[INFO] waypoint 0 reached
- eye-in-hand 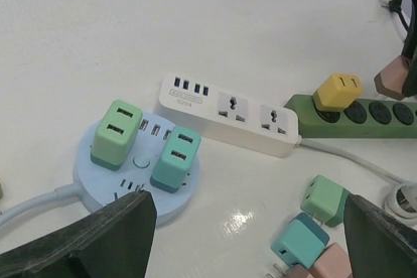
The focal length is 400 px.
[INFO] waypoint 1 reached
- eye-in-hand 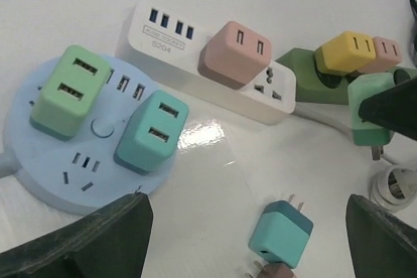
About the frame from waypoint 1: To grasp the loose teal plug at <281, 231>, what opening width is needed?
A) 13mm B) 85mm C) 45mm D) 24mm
C)

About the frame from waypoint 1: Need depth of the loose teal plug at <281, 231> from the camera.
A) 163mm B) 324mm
B)

